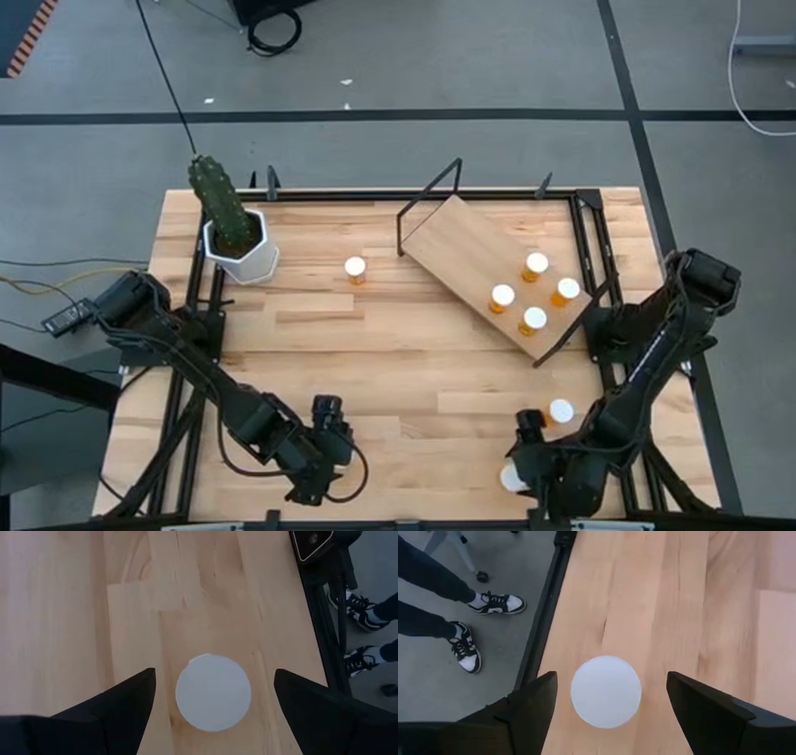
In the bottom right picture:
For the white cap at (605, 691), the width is 4.4cm.
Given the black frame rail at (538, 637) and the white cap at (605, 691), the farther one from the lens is the black frame rail.
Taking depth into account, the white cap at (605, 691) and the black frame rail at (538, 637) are 11.0cm apart.
